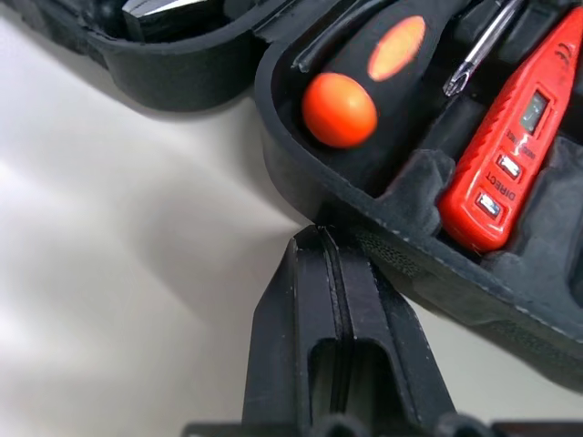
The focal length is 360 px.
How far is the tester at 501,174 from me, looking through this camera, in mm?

approx. 95 mm

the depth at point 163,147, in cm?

approx. 10.6 cm

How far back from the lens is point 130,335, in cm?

approx. 8.8 cm

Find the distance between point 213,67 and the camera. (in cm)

approx. 9.6 cm

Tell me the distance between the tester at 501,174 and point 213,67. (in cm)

approx. 8.2 cm

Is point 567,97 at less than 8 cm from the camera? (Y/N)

N

